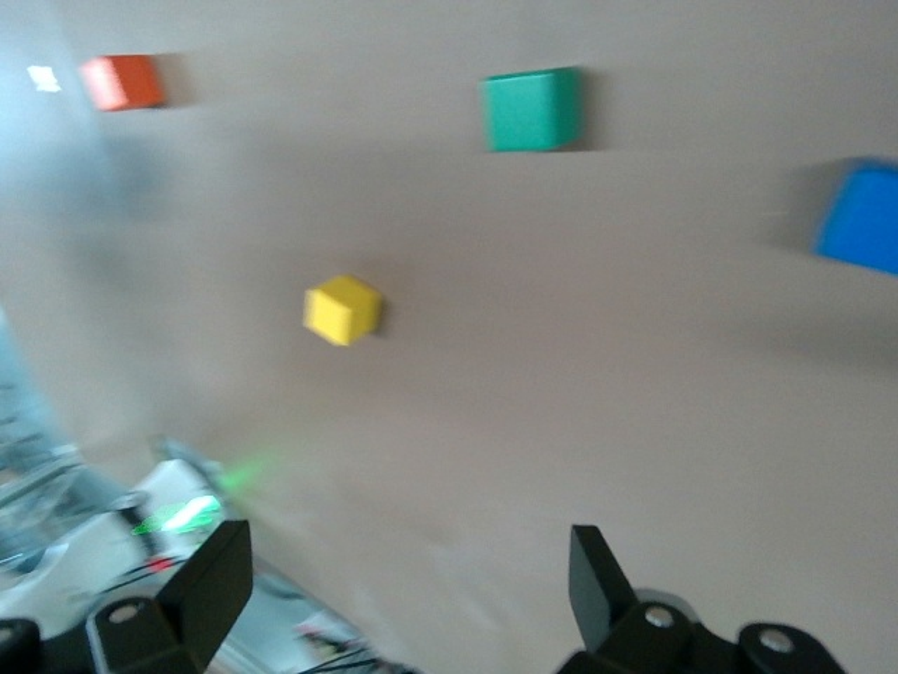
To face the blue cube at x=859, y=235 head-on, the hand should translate 232 mm to the right and 101 mm up.
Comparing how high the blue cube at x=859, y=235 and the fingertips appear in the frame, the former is higher.
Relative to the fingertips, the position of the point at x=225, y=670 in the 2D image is lower.
